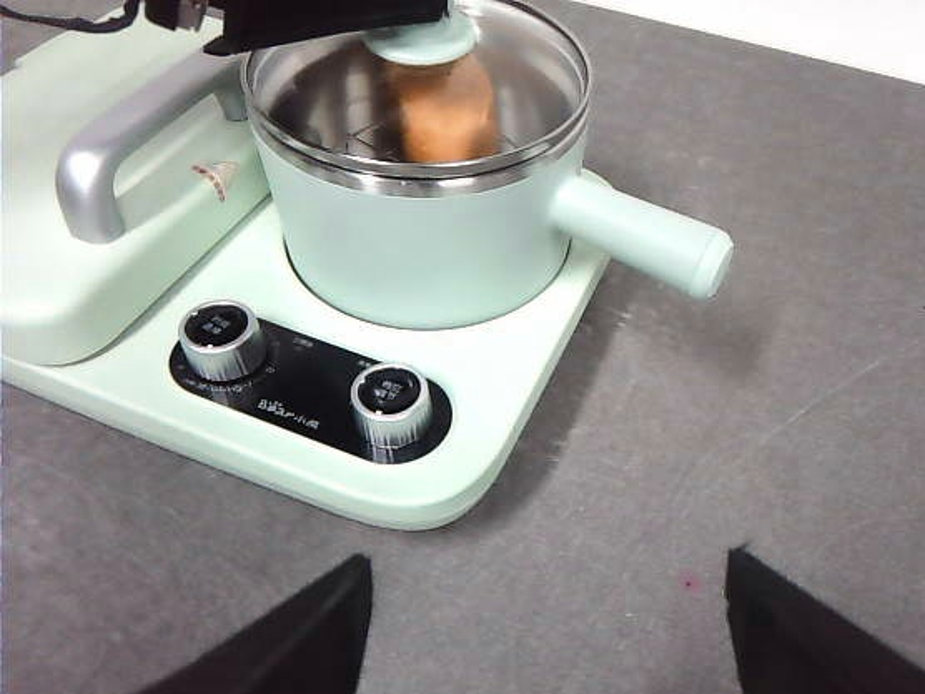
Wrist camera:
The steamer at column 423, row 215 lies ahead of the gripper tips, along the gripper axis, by 21 centimetres.
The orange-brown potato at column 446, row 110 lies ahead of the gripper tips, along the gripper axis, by 26 centimetres.
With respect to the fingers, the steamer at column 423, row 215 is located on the left.
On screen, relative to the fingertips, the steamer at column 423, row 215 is higher.
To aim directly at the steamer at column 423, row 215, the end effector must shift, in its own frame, up.
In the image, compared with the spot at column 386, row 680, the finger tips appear higher.
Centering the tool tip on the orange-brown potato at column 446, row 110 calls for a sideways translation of 5 centimetres to the left.
